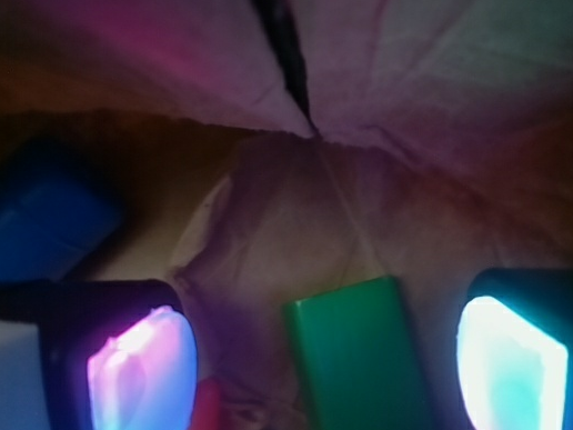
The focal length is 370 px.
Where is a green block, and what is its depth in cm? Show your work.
Pixel: (362, 382)
Opposite edges: (301, 382), (414, 355)
Size in pixels = √((414 − 301)² + (382 − 355)²) = 116 px
Physical size ≈ 3.0 cm
Depth = focal length × physical size / size in pixels = 370 × 3.0 / 116 = 9.6 cm
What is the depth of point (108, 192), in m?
0.10
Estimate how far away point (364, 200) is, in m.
0.11
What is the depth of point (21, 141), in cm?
10.4
